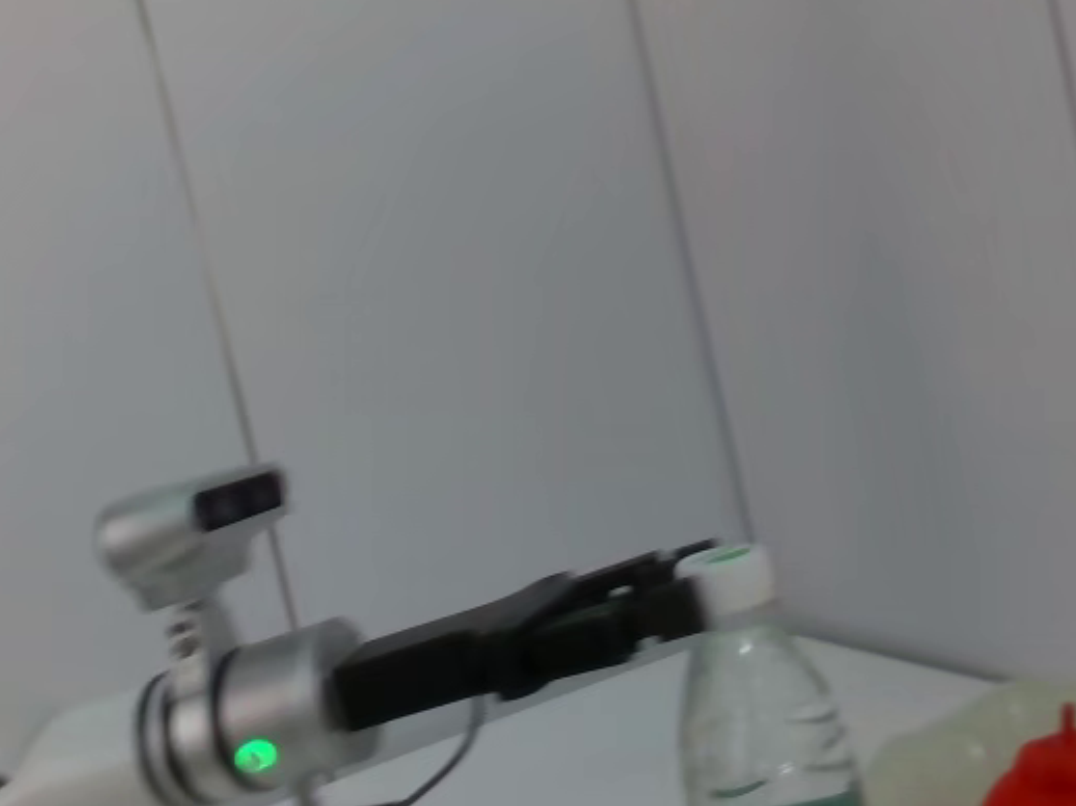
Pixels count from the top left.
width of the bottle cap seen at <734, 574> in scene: 2.7 centimeters
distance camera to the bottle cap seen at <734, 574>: 42.0 centimeters
